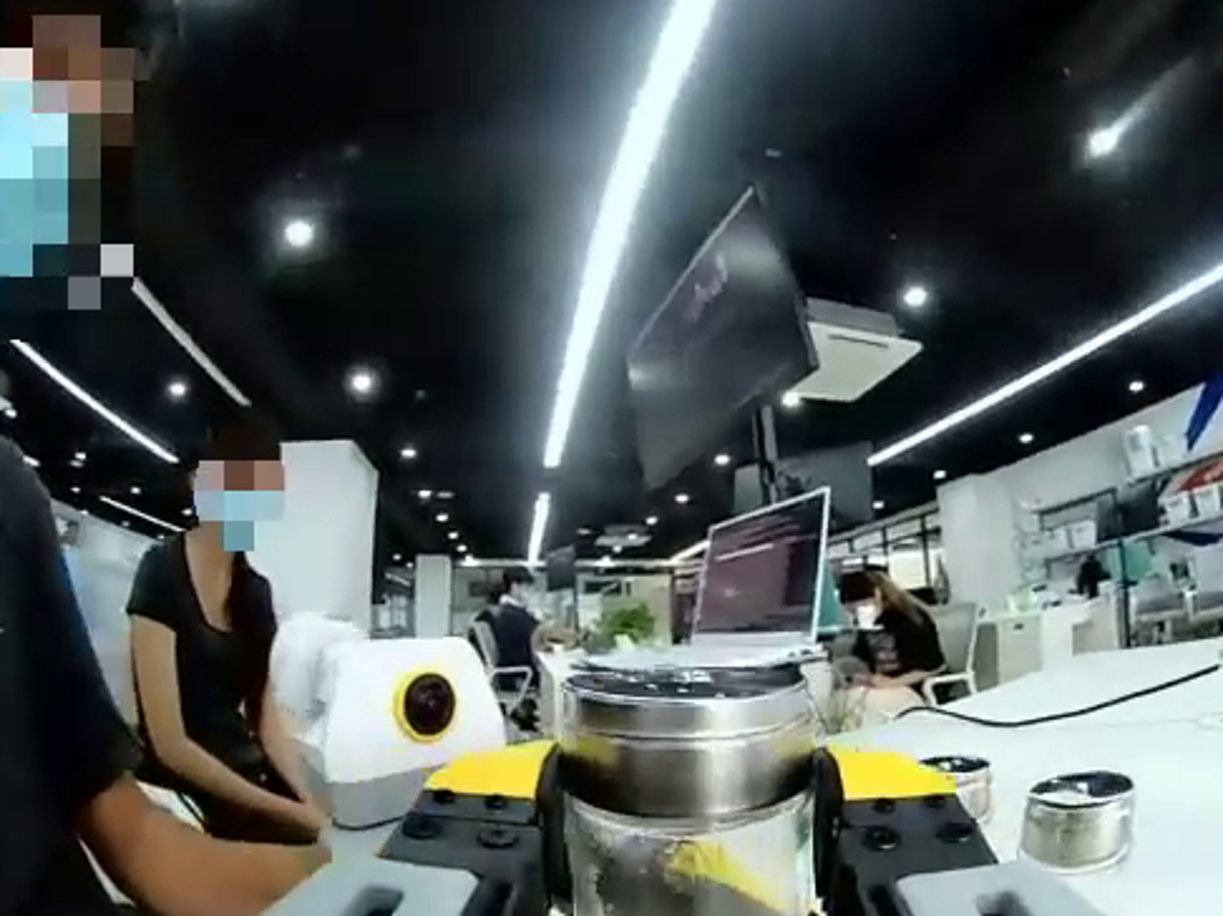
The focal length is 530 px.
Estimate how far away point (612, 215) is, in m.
1.94
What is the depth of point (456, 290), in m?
2.92
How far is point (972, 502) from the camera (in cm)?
514.8
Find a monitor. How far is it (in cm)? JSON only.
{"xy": [763, 567], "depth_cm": 87.8}
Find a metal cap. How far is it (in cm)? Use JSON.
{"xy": [663, 738], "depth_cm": 8.6}
